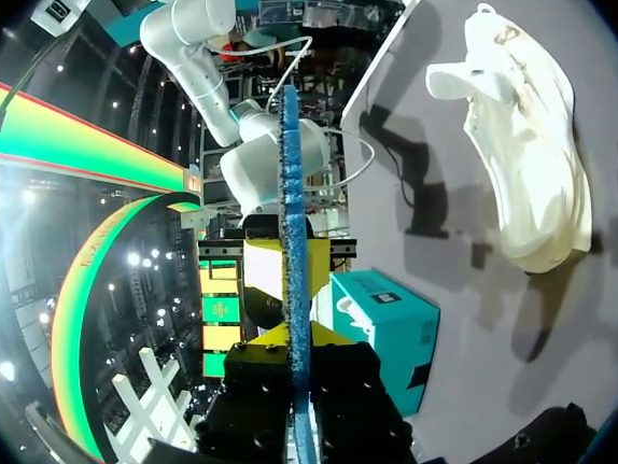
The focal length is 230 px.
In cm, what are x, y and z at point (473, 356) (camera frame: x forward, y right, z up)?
(25.0, 26.0, -19.6)

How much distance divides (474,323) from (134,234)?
5632 mm

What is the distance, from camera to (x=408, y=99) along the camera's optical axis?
0.40m

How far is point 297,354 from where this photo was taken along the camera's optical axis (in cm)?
6.6

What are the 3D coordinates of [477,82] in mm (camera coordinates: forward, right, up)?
(90, 106, 96)

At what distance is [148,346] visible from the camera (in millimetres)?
4100

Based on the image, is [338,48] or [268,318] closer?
[268,318]

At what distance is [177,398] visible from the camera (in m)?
4.42

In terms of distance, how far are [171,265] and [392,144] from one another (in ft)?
21.29

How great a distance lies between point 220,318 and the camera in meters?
6.18

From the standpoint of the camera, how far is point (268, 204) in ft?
1.07

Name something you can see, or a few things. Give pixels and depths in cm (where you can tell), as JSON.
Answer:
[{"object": "shoe", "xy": [524, 155]}, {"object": "insole", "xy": [293, 220], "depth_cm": 7.3}]

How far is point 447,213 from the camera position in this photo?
33.8 cm

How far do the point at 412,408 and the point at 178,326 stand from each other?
689.9 centimetres

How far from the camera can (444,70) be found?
0.339 ft

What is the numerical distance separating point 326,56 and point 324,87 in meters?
0.46

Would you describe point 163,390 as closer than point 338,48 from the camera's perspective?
No
